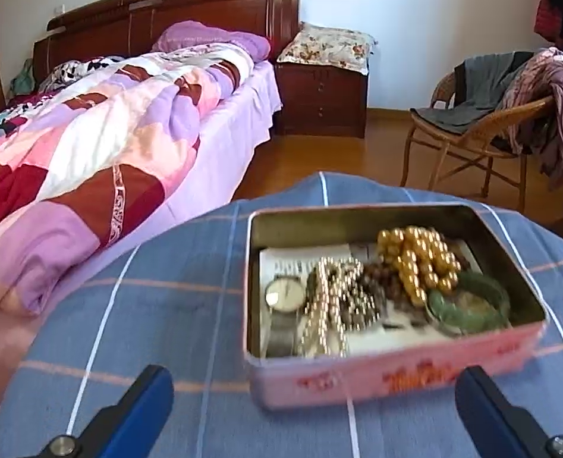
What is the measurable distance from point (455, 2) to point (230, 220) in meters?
2.366

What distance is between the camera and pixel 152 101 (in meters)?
0.842

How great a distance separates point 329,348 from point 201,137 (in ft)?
2.957

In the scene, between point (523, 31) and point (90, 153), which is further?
point (523, 31)

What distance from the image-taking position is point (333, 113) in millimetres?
2031

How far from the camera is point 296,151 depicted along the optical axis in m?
1.954

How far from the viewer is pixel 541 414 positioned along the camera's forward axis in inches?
6.74

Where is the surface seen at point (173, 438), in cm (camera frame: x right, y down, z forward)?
(-6.8, 12.3, 18.6)

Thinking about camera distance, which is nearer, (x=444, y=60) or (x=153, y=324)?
(x=153, y=324)

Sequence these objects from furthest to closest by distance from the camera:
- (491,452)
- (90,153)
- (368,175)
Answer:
(368,175) → (90,153) → (491,452)

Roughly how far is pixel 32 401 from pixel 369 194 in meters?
0.365

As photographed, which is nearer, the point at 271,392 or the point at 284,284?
the point at 271,392

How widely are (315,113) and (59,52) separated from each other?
196.7 centimetres

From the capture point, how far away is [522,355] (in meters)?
0.193

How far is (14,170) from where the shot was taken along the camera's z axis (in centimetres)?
66.7

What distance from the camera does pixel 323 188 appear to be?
15.33 inches

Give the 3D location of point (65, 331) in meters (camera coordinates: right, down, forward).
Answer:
(-0.174, 0.076, 0.245)

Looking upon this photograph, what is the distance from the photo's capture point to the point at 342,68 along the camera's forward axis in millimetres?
1848

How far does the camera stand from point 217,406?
20.6 centimetres

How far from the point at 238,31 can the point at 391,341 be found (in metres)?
2.098

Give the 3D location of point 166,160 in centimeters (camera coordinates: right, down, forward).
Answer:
(-23.7, -14.3, 72.0)

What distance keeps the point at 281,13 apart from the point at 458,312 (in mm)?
2134

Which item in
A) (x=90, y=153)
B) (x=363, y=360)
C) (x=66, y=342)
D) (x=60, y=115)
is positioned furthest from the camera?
(x=60, y=115)
